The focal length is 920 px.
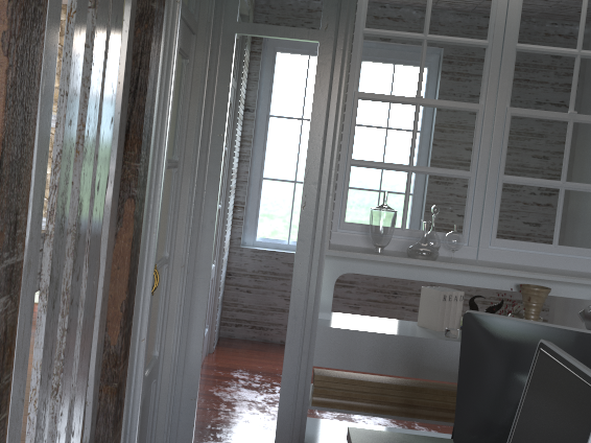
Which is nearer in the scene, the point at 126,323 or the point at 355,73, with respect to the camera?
the point at 126,323

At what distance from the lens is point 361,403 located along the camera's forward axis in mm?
4257

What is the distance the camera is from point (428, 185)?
14.9 ft

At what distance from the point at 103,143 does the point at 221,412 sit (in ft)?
12.2

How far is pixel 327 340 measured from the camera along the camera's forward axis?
4.24 metres

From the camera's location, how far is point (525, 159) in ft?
14.9

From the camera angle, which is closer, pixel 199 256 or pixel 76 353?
pixel 76 353

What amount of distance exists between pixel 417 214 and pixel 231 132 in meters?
2.85

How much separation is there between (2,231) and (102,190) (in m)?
0.97

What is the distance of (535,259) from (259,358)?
3.27 meters

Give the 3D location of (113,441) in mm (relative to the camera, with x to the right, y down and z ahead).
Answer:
(-527, 636, 2658)

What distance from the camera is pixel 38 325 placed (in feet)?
6.07

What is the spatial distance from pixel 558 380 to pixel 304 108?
607cm

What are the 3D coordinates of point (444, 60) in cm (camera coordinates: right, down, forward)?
(72, -78, 452)

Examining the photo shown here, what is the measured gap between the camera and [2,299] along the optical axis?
1387mm

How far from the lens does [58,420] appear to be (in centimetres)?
209

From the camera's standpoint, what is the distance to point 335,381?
427 centimetres

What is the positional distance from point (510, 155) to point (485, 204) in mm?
269

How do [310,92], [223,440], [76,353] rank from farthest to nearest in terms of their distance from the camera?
[310,92]
[223,440]
[76,353]

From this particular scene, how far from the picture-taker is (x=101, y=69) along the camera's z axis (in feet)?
6.97

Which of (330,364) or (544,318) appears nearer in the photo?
(330,364)

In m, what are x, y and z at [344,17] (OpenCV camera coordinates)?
(0.21, -0.91, 4.12)

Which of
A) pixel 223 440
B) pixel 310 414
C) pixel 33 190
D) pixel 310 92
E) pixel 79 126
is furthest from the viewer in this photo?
pixel 310 92
